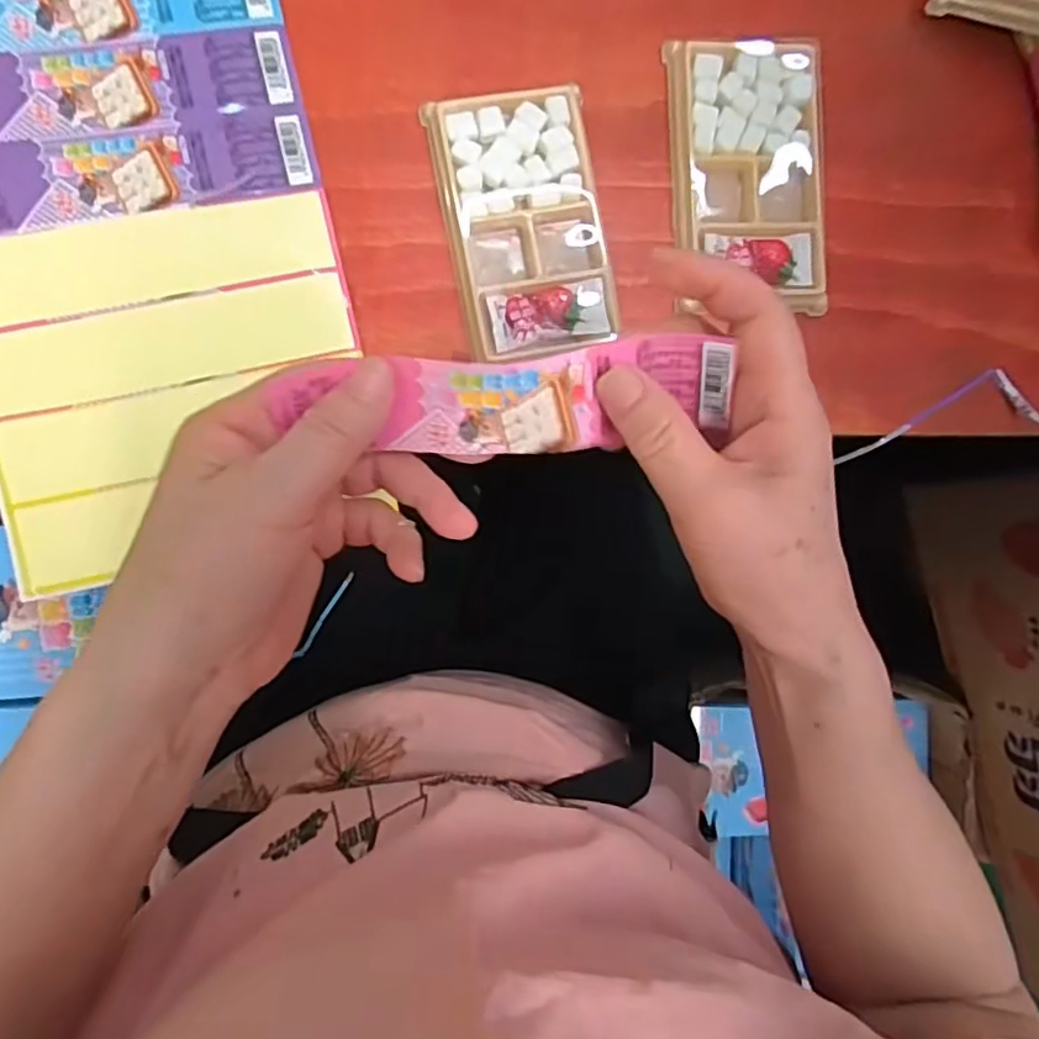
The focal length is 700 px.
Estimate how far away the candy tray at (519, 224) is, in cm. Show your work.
Endpoints: (499, 93), (547, 353)
Physical size ≈ 13.1 cm
Size in the image = √((547 - 499)² + (353 - 93)²) = 264 px
Distance from the camera = focal length × physical size / size in the image = 700 × 13.1 / 264 = 34.7 cm
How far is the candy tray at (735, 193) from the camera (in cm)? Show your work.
Endpoints: (795, 40), (804, 315)
Physical size ≈ 14.0 cm
Size in the image = √((804 - 795)² + (315 - 40)²) = 275 px
Distance from the camera = focal length × physical size / size in the image = 700 × 14.0 / 275 = 35.6 cm
